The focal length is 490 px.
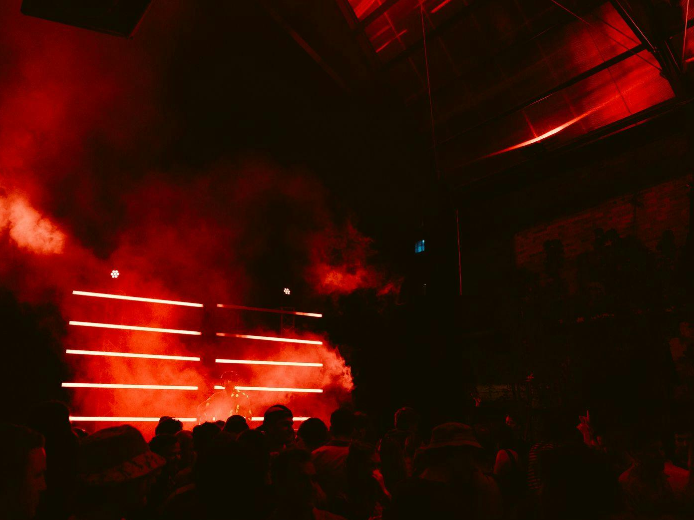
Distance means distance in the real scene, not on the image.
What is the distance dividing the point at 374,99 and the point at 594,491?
39.3ft

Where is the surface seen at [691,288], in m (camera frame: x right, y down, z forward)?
(4.07, 0.33, 5.87)

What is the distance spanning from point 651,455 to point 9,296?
11.6 meters

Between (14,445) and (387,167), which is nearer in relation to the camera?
(14,445)

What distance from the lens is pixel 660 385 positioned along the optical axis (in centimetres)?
780

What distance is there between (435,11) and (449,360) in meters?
8.15

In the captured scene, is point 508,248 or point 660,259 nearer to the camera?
point 660,259

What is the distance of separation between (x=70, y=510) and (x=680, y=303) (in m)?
8.86

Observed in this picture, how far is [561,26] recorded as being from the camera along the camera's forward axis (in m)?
10.2

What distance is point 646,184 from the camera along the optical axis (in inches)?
390

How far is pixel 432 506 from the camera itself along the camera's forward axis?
6.10 feet

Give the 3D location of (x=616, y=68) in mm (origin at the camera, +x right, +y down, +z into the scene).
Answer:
(5450, -3877, 10001)

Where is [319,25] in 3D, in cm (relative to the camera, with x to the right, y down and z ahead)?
(-67, -565, 1169)

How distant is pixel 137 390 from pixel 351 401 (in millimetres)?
5467

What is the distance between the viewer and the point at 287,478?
7.48 feet

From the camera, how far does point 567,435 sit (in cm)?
383

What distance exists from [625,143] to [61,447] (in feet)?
37.0

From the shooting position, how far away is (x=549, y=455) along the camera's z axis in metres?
2.08

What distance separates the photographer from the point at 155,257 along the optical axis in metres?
12.3

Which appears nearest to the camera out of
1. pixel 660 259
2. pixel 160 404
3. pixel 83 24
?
pixel 83 24

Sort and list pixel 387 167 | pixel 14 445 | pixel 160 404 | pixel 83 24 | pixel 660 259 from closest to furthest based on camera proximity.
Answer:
pixel 14 445 → pixel 83 24 → pixel 660 259 → pixel 160 404 → pixel 387 167

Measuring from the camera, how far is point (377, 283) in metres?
14.2

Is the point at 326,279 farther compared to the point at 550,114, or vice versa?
the point at 326,279
